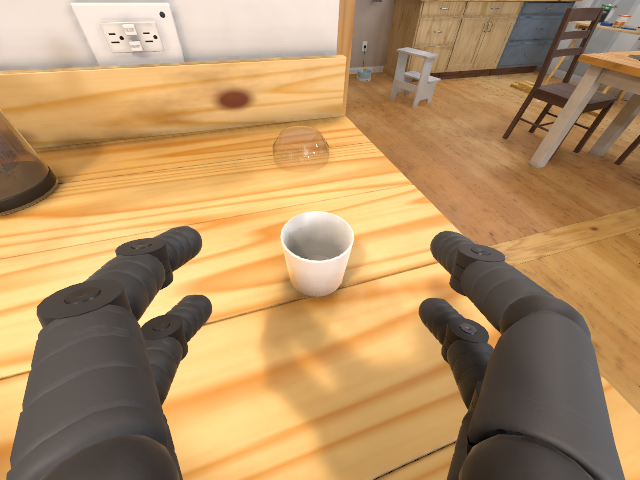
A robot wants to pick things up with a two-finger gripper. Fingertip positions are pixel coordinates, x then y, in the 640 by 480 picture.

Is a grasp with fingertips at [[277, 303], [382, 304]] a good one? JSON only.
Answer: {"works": false, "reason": "slips"}

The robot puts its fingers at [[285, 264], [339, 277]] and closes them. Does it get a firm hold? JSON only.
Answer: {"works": false, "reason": "too_narrow"}

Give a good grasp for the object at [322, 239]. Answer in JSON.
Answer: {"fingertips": [[270, 257], [362, 260]]}

